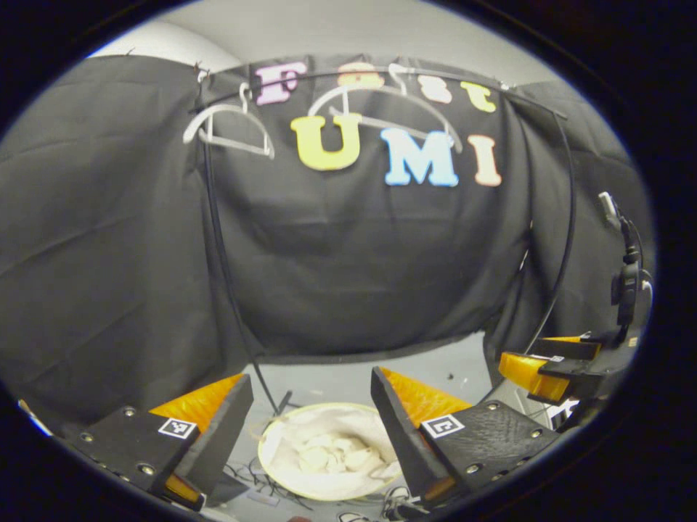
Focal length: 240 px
Which is nearer to the camera, would you say: point (290, 233) or point (268, 350)?
a) point (268, 350)
b) point (290, 233)
Answer: b) point (290, 233)
So how far away from us is point (192, 166) in this picture?
a) 0.424m
b) 0.869m
Answer: b) 0.869m
Tell me the distance from the viewpoint to point (316, 370).
a) 0.845m
b) 1.275m
c) 1.923m
d) 2.901m
Answer: b) 1.275m
